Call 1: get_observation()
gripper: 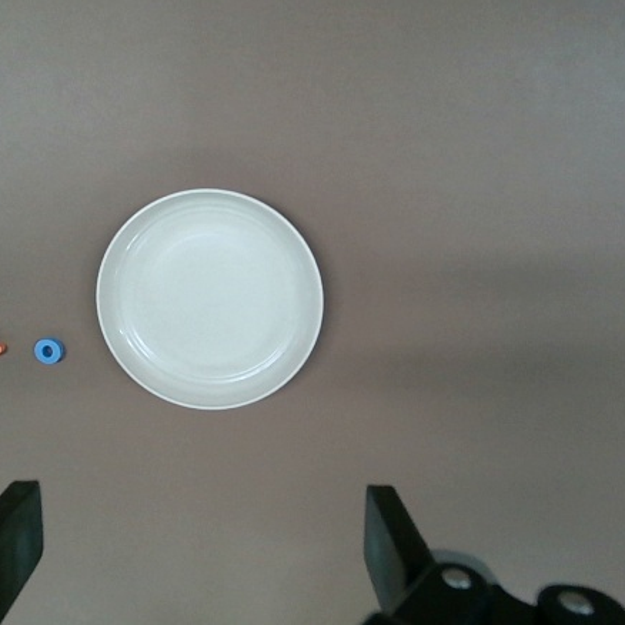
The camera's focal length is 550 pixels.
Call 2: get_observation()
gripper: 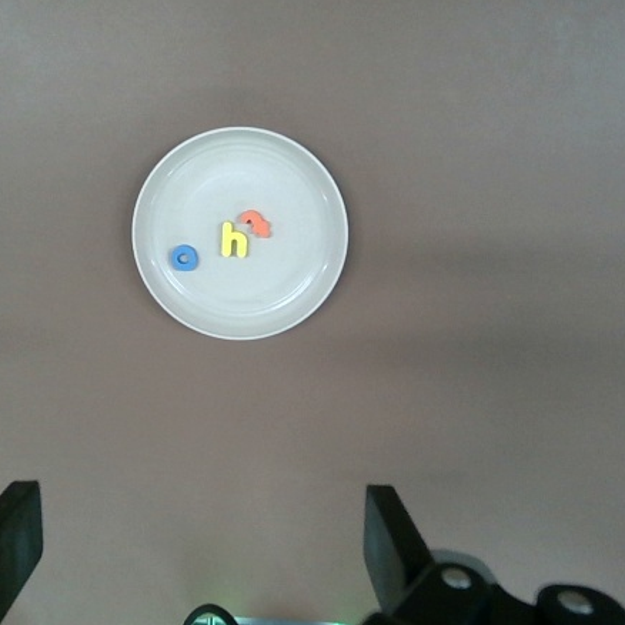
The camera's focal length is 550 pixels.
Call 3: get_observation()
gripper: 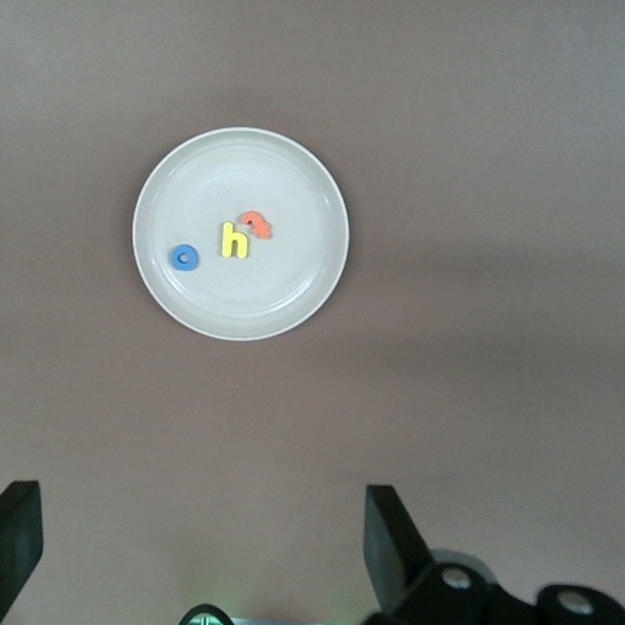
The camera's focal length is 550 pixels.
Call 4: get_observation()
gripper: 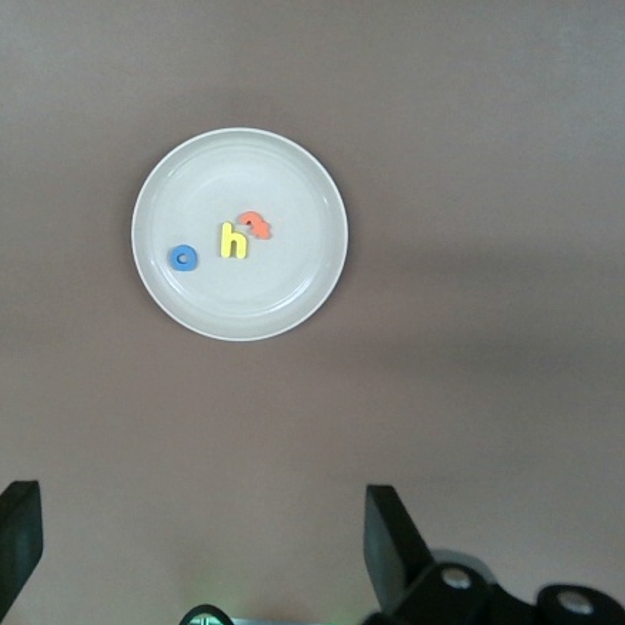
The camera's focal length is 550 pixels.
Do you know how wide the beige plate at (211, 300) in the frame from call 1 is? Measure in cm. 19.9 cm.
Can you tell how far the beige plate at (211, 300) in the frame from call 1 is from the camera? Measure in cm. 50.3 cm.
